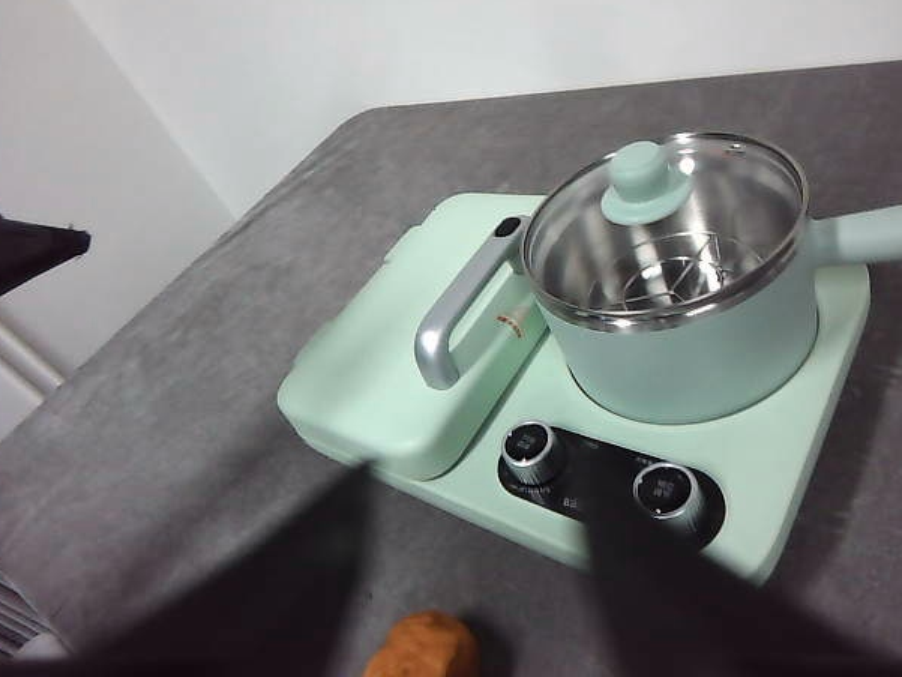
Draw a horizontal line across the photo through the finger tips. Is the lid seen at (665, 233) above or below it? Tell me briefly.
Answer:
In the photo, the lid seen at (665, 233) is above the finger tips.
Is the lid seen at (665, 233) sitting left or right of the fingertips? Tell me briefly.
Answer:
That's right.
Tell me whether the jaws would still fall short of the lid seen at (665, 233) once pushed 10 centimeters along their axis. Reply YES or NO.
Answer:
YES.
